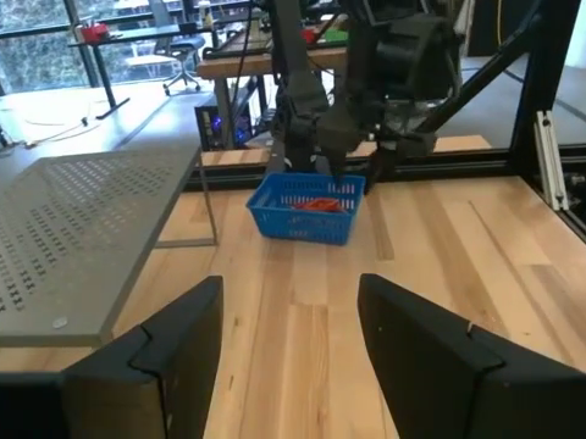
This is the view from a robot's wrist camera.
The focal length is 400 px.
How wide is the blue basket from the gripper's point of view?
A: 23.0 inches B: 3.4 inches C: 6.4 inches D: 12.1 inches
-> C
